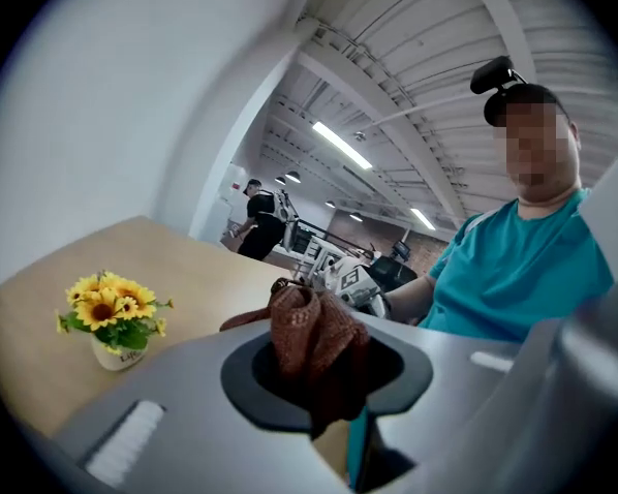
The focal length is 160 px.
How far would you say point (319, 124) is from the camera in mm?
1857

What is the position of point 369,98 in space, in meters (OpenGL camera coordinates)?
(0.678, 1.708, -1.284)

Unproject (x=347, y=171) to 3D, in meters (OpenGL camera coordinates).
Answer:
(1.094, 2.170, -4.079)

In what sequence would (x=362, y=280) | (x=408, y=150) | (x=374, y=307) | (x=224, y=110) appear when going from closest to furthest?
1. (x=374, y=307)
2. (x=362, y=280)
3. (x=224, y=110)
4. (x=408, y=150)

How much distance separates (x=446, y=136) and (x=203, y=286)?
2909 millimetres

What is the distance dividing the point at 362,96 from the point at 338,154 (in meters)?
2.401

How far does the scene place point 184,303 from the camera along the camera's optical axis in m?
0.409

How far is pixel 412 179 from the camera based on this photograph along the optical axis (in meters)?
3.004

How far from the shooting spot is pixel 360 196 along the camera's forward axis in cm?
512.0

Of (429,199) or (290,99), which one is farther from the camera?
(429,199)

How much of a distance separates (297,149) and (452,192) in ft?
14.332

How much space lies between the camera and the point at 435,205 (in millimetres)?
3472

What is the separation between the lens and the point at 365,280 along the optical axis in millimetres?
314

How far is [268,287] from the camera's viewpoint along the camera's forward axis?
76.3 centimetres

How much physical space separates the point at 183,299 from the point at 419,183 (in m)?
4.263

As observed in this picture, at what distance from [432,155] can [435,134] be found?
460 millimetres

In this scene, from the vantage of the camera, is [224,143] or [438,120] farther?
[438,120]

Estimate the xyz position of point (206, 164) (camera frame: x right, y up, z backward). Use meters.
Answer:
(-0.751, 0.581, -0.937)

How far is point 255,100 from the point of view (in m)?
0.982

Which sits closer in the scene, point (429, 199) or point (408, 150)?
point (408, 150)

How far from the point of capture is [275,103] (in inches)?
100.27

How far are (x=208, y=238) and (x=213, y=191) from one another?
2.143ft

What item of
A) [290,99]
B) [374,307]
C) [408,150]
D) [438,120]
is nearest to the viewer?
[374,307]
